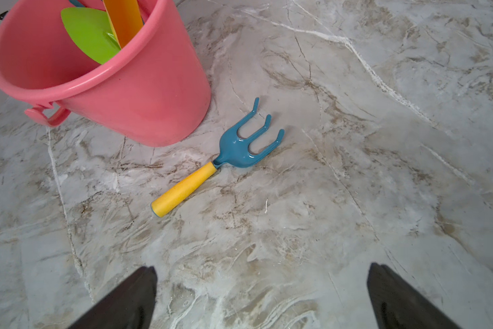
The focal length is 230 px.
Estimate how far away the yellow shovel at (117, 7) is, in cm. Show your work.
Real size: about 4.1 cm
Edge pixels: (106, 11), (137, 1)
Size in pixels = sqrt((137 - 106)^2 + (11 - 1)^2) = 33 px
Distance = focal length * real size / size in pixels = 230 * 4.1 / 33 = 28.6 cm
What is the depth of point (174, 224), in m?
0.325
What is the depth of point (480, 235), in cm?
25.5
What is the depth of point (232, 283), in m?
0.284
